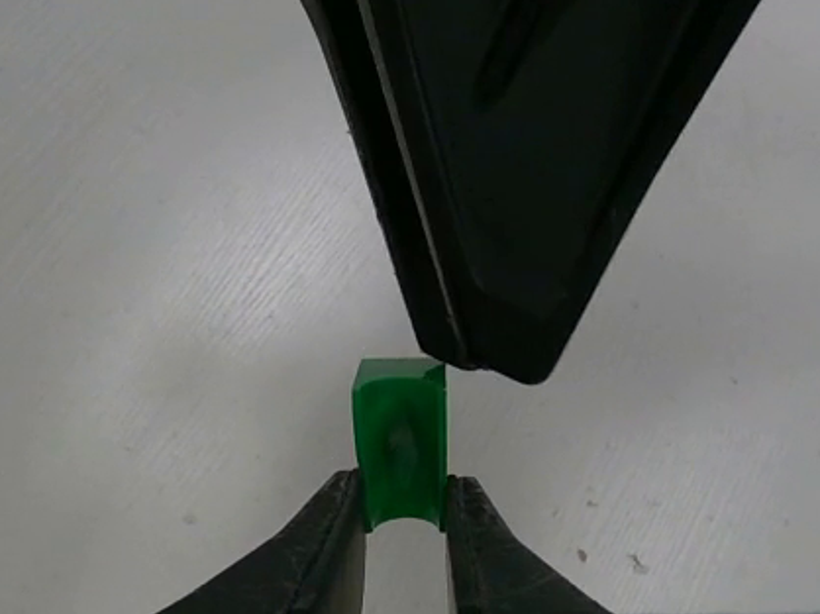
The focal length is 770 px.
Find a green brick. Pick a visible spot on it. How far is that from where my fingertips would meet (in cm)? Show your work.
Where the fingertips would meet: pixel (403, 491), depth ≈ 14.9 cm
Green brick: pixel (399, 395), depth ≈ 13.3 cm
Ahead = object depth − fingertip depth = 13.3 − 14.9 = -1.6 cm
Right of the fingertips ≈ 0.0 cm
Down from the fingertips ≈ -1.8 cm
Straight-line distance = √(ahead² + right² + down²) = √((-1.6)² + 0.0² + (-1.8)²) = 2.4 cm
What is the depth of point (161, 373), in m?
0.333
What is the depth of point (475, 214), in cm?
9.8
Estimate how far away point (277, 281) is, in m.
0.354
